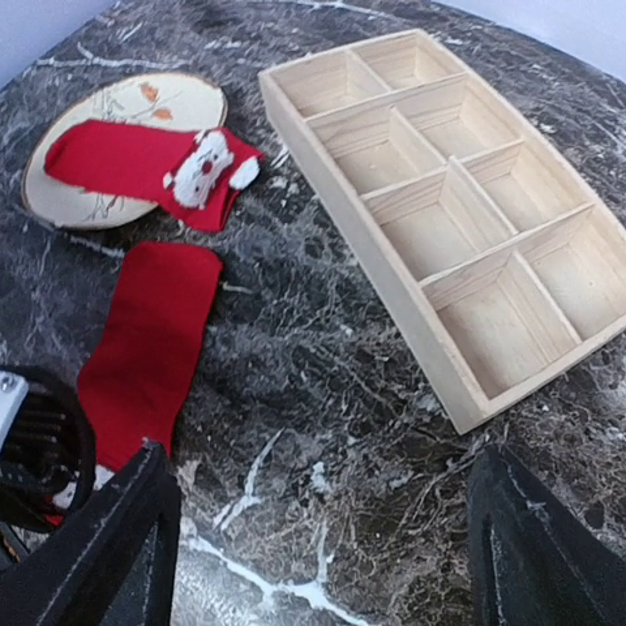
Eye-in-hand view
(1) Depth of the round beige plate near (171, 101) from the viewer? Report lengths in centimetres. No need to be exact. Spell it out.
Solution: thirty-eight centimetres
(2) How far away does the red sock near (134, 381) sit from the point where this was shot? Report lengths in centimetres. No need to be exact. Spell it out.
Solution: twenty-seven centimetres
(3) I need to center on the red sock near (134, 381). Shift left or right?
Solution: left
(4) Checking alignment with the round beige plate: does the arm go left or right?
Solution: left
